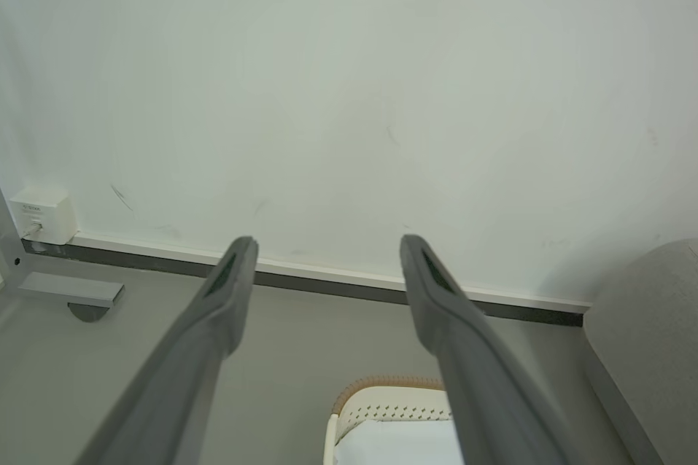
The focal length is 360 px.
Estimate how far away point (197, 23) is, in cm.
51.2
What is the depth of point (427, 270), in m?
0.091
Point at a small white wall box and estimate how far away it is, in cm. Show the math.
Location: (42, 207)
Edges: (43, 187), (43, 242)
Apparent span = 242 - 187 = 55 px
Actual span ≈ 10.7 cm
Distance = focal length · actual span / apparent span = 360 · 10.7 / 55 = 70.0 cm
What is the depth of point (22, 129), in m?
0.613
